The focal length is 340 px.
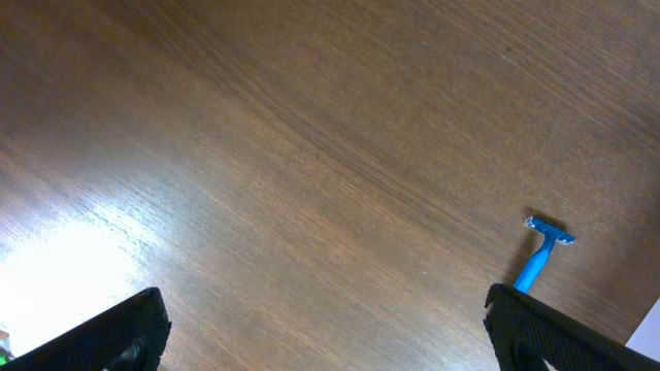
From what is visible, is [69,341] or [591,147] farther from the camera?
[591,147]

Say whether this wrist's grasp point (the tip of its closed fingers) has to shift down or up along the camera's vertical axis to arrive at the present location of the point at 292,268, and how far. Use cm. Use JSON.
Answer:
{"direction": "down", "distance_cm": 5.2}

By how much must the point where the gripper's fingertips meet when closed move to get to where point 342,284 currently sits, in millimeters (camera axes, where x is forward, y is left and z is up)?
(249, -13, -68)

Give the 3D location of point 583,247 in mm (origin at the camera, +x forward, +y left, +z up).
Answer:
(314, -239, -59)

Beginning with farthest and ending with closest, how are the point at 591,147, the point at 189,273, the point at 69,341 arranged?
the point at 189,273, the point at 591,147, the point at 69,341

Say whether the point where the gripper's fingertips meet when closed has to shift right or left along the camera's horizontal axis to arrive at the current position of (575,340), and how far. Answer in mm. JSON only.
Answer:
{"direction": "right", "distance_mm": 48}

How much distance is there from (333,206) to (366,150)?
0.065 m

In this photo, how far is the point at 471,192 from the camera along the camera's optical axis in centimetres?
32.4

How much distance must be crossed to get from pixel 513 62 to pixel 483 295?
0.741ft

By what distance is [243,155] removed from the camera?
349 millimetres

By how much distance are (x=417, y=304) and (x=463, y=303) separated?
1.78 inches

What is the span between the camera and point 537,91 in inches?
12.27

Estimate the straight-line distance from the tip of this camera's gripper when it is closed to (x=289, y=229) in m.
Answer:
0.256

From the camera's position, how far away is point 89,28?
1.188 feet

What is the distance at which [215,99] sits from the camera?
0.349 m

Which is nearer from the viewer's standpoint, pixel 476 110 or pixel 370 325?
pixel 476 110

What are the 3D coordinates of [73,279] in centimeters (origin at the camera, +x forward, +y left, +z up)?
(38.1, 29.6, -10.8)

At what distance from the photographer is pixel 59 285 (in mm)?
384

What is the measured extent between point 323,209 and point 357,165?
0.057 meters

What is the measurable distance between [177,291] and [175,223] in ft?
0.248

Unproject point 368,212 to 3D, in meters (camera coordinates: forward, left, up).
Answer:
(0.337, -0.038, -0.027)

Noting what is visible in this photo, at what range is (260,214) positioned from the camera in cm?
35.0

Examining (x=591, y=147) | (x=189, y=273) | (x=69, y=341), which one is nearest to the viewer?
(x=69, y=341)

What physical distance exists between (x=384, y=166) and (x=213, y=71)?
0.202 m

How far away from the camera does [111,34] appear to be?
0.359 m

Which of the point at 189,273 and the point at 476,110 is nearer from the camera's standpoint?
the point at 476,110

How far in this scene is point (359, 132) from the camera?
0.334m
